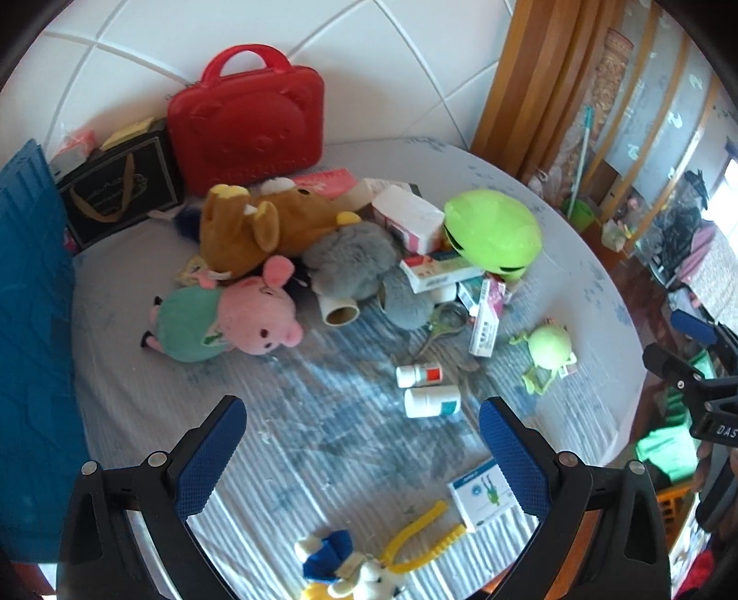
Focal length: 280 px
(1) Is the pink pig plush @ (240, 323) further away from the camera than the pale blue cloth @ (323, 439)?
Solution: No.
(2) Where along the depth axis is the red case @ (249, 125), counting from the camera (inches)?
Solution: About 15.0 in.
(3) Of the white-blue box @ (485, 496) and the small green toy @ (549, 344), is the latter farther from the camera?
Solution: Yes.
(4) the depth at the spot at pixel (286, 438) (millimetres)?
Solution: About 282 mm.
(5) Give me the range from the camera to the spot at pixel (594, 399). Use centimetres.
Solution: About 33.9 cm.
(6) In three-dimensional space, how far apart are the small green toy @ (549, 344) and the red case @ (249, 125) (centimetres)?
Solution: About 58.7 cm.
